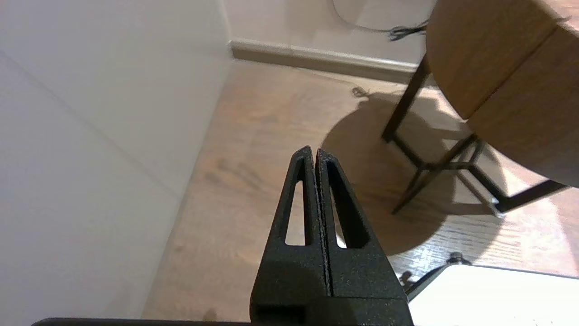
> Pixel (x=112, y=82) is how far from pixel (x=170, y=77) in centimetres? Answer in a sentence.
It's about 19.6 centimetres.
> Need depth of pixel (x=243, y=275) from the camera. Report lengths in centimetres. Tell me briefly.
Maybe 77.2 centimetres.
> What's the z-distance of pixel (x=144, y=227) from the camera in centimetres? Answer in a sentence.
It's roughly 65.3 centimetres from the lens.
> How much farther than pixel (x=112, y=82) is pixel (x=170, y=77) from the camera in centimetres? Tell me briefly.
by 18.6 centimetres
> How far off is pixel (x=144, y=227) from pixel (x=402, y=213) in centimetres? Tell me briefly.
Just about 65.4 centimetres.
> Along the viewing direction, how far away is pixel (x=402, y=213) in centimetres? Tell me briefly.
Roughly 81.2 centimetres from the viewpoint.
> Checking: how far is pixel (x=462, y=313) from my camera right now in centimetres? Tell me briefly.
Roughly 45.7 centimetres from the viewpoint.
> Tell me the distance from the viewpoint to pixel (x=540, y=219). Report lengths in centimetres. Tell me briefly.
Looks like 79.4 centimetres.
